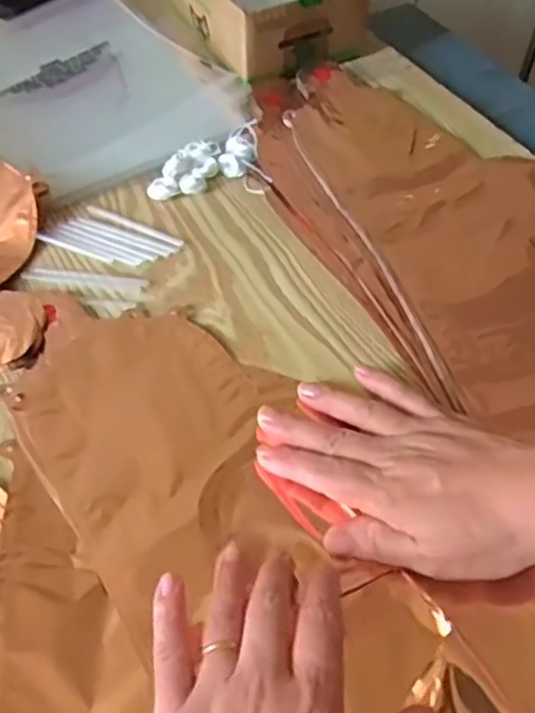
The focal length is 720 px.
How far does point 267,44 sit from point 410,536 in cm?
44.5

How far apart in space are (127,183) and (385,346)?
248mm

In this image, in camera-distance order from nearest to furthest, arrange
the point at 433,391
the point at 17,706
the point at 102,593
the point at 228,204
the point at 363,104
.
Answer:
the point at 17,706, the point at 102,593, the point at 433,391, the point at 228,204, the point at 363,104

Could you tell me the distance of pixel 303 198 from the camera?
542 mm

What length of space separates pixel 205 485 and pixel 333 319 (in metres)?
0.142

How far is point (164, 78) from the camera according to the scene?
0.643 metres

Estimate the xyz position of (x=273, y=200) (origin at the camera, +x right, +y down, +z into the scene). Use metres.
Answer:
(0.005, -0.118, 0.543)

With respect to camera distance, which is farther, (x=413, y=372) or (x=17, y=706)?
(x=413, y=372)

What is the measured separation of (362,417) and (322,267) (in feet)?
0.451

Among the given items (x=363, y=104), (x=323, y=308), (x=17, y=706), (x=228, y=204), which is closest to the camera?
(x=17, y=706)

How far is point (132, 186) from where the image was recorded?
1.840ft

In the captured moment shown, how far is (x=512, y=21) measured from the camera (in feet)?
4.158

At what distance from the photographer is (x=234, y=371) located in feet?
1.452

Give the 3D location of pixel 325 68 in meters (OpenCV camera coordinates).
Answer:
(0.051, -0.252, 0.620)

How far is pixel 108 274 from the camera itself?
0.499 metres

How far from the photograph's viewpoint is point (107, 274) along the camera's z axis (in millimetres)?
500

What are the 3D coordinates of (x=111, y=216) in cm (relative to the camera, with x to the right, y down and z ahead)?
(-11.6, -10.4, 53.7)

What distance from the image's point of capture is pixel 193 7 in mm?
665

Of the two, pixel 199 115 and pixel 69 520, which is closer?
pixel 69 520

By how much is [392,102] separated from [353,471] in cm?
36.7

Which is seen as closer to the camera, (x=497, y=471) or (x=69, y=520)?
(x=497, y=471)

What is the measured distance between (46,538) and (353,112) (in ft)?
1.344

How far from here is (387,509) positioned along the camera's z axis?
0.356 m
